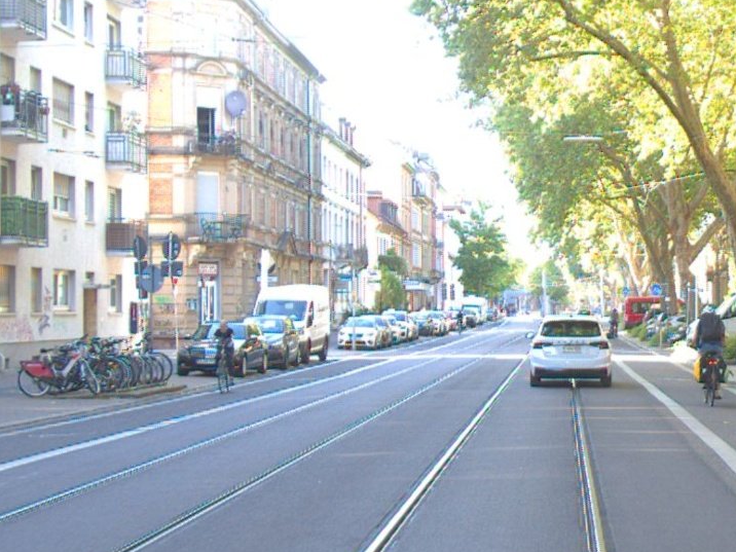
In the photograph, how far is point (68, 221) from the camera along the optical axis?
52.0 meters

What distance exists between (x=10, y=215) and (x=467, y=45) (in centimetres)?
1294

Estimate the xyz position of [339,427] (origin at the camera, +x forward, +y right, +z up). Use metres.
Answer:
(22.85, -0.37, -1.96)

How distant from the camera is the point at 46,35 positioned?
47.5 m

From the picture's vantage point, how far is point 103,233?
55.9m

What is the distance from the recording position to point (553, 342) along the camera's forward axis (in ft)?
110

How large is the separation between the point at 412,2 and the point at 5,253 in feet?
50.5

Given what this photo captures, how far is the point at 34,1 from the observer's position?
49.7 meters

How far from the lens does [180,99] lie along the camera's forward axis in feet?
247

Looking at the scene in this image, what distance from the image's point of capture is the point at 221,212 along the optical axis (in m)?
76.4

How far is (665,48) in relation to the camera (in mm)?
50404

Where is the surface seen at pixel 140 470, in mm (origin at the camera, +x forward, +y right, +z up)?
(17069, -2245, -1854)

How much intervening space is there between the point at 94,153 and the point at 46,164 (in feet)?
16.3

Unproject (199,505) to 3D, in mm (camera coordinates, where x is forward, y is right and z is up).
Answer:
(13663, -1328, -1761)

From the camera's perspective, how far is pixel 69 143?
52225 millimetres

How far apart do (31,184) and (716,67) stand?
26037 millimetres
